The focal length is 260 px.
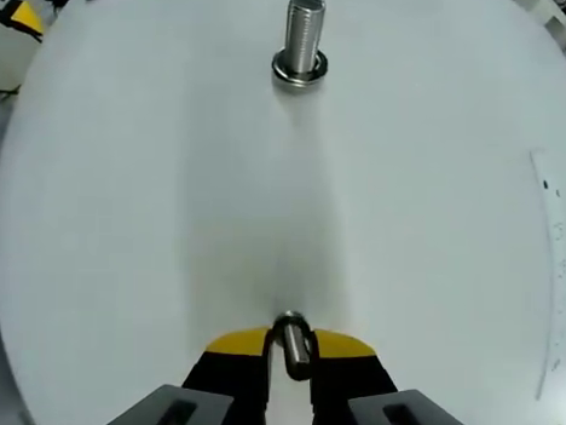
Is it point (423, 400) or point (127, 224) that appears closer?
point (423, 400)

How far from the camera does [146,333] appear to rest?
5.09 inches

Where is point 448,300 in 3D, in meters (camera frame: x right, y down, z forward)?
(0.111, 0.058, 0.139)

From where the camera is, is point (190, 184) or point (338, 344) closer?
point (338, 344)

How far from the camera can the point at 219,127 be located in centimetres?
15.4

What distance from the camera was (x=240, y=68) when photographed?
0.163 metres

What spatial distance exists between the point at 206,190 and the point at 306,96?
90 mm

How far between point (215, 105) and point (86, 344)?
0.192 meters

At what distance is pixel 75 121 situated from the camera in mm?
153

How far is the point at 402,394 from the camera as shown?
0.176ft

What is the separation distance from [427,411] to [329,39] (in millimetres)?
231

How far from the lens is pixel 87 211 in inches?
5.55

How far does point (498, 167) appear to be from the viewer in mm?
160

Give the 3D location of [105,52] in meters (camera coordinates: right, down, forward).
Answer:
(-0.170, -0.156, 0.167)

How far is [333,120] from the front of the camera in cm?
15.8

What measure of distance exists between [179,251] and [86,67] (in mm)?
212

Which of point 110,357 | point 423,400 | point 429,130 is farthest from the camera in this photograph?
point 429,130
